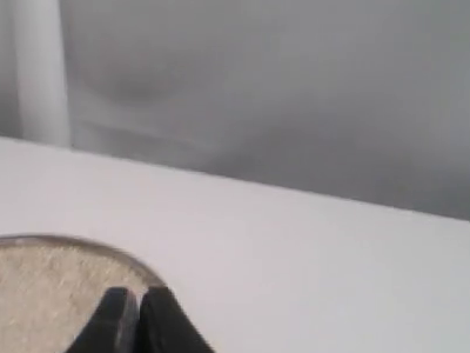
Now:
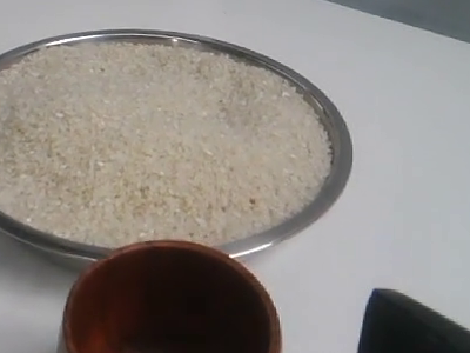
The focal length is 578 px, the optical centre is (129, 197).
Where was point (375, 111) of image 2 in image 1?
[210, 272]
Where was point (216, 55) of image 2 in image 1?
[66, 249]
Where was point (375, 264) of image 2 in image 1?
out of view
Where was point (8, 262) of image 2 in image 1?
out of view
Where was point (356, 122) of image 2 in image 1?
[195, 287]
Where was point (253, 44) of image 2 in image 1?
[104, 222]
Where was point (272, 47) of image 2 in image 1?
[120, 223]
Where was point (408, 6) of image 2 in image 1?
[237, 156]
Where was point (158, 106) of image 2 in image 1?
[10, 318]
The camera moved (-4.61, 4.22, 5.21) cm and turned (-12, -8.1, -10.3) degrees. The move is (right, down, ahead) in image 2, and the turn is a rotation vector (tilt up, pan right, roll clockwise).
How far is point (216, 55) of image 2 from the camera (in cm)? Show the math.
In image 1: (66, 249)
Lens distortion: small
Corrected for the turn = (66, 249) rotated by (12, 8.1, 10.3) degrees = (150, 123)
Parallax in y = 123 - 55 = 68 px
Pixels from centre = 123 - 197 = -74 px
Depth = (focal length × move down - pixels from centre × move ahead) / parallax = (578 × 4.22 - (-74) × 5.21) / 68 = (2439.16 - (-385.54)) / 68 = 2824.7 / 68 = 41.5 cm
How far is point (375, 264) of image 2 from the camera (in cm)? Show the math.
In image 1: out of view, so can't triangulate
Depth by eye ≈ 30.8 cm
